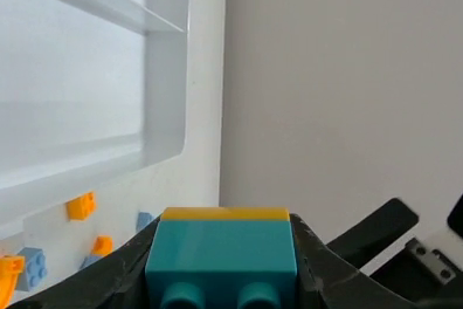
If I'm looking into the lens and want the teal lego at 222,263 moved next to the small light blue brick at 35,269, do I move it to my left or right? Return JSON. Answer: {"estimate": "right"}
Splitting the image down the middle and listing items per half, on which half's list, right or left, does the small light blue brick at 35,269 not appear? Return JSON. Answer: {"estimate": "right"}
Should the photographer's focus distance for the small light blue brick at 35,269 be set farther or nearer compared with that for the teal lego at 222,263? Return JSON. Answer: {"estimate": "farther"}
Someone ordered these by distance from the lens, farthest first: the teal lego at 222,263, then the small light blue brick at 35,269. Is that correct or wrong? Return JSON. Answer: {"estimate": "wrong"}
